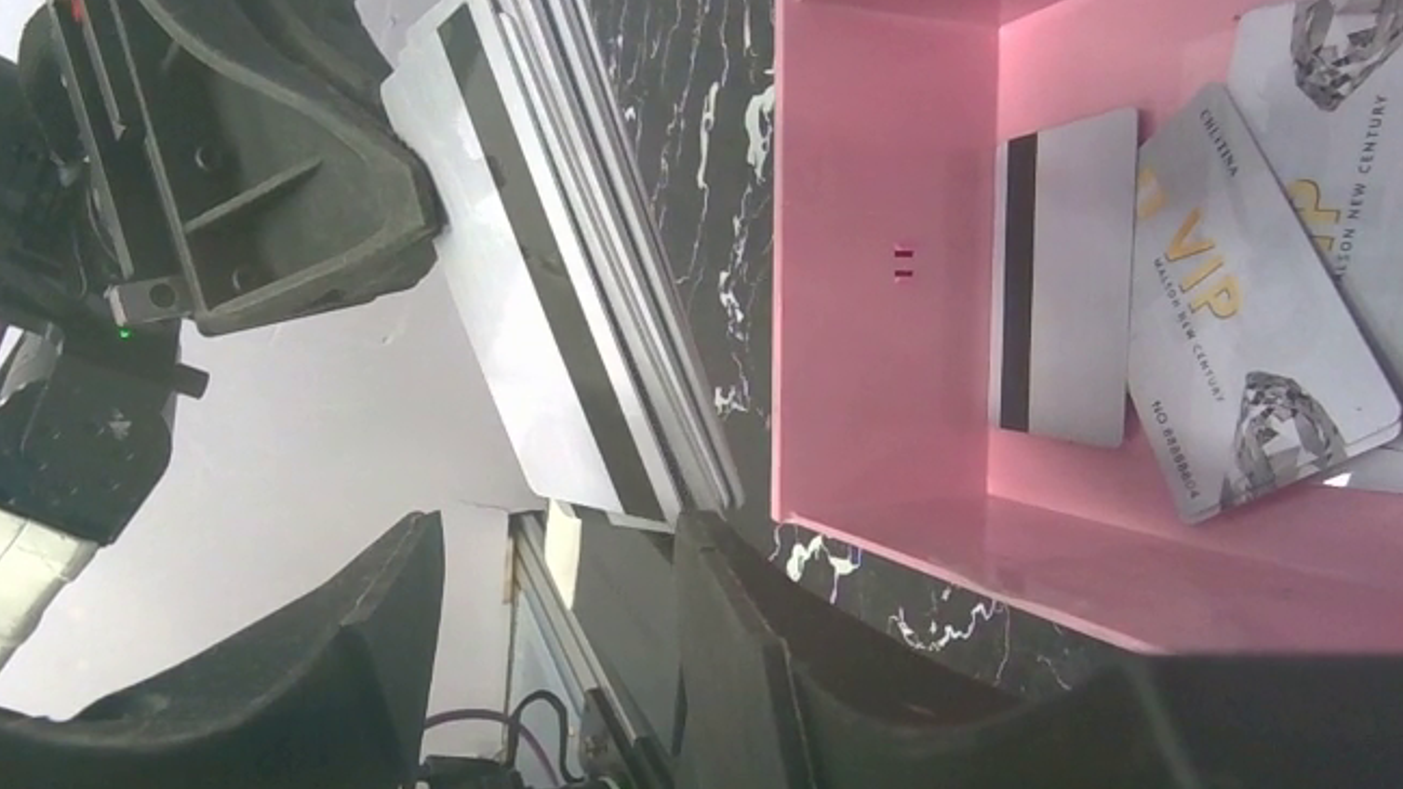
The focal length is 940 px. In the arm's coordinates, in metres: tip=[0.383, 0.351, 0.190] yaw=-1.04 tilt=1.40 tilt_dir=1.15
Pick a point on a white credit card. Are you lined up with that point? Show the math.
White credit card: pixel (1259, 388)
Spot straight below the gripper: (1306, 505)
Gap right in the image ≈ -0.001 m
Gap up in the image ≈ 0.025 m
Image right, in the arm's axes = (cos(yaw), sin(yaw)) = (cos(-1.04), sin(-1.04)) = (0.506, -0.862)
Image up, in the arm's axes = (-sin(yaw), cos(yaw)) = (0.862, 0.506)
Move = gap right · image right + gap up · image up = -0.001 · (0.506, -0.862) + 0.025 · (0.862, 0.506) = (0.021, 0.014) m
Target = tip + move = (0.383, 0.351) + (0.021, 0.014) = (0.404, 0.365) m
Length of the move = √(0.021² + 0.014²) = 0.025 m
Lined up (within 0.02 m)? 0.025 ≥ 0.02, so no
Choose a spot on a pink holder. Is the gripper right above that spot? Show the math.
Pink holder: pixel (1036, 14)
Spot straight below the gripper: (1306, 505)
Gap right in the image ≈ -0.060 m
Gap up in the image ≈ 0.135 m
Image right, in the arm's axes = (cos(yaw), sin(yaw)) = (cos(-1.04), sin(-1.04)) = (0.506, -0.862)
Image up, in the arm's axes = (-sin(yaw), cos(yaw)) = (0.862, 0.506)
Move = gap right · image right + gap up · image up = -0.060 · (0.506, -0.862) + 0.135 · (0.862, 0.506) = (0.086, 0.120) m
Target = tip + move = (0.383, 0.351) + (0.086, 0.120) = (0.469, 0.471) m
Length of the move = √(0.086² + 0.120²) = 0.148 m
Lined up (within 0.02 m)? 0.148 ≥ 0.02, so no
